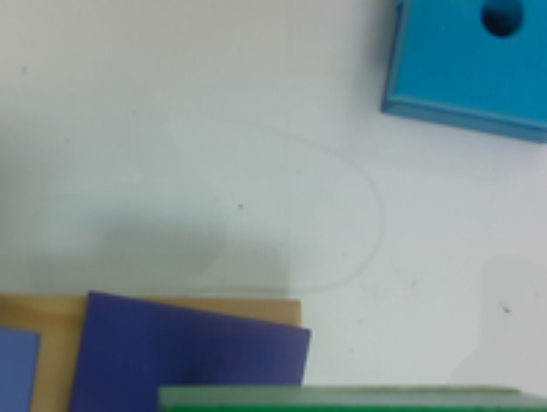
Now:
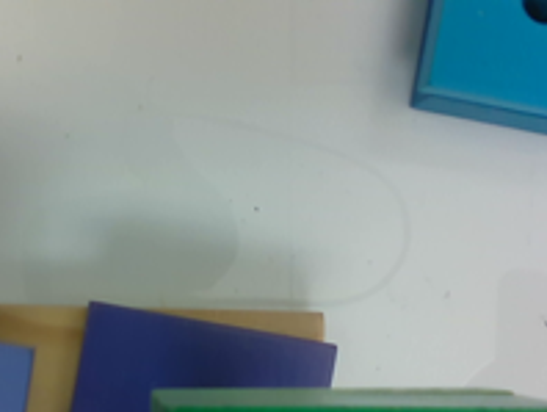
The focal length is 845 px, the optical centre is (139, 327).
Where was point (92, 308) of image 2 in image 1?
[91, 297]
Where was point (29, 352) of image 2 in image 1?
[35, 338]
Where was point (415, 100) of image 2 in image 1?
[385, 106]
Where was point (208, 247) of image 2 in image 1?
[197, 241]
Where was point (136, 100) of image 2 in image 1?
[130, 107]
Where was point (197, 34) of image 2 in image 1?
[186, 45]
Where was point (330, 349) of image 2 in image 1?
[305, 334]
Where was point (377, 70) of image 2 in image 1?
[351, 78]
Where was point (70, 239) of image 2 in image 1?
[70, 234]
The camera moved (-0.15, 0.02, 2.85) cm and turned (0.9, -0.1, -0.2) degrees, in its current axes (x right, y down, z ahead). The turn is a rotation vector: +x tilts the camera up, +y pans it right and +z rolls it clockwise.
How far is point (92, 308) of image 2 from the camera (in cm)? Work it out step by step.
Match in image 1: (91, 297)
Lens distortion: small
Corrected for the turn = (91, 297) rotated by (-0.9, 0.1, 0.2) degrees = (93, 310)
Parallax in y = 310 - 308 = 2 px, too small to triangulate
Depth by eye ≈ 25.6 cm
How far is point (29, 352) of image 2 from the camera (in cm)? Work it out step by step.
Match in image 1: (35, 338)
Lens distortion: small
Corrected for the turn = (35, 338) rotated by (-0.9, 0.1, 0.2) degrees = (36, 351)
Parallax in x = 36 - 29 = 7 px, too small to triangulate
Depth by eye ≈ 20.5 cm
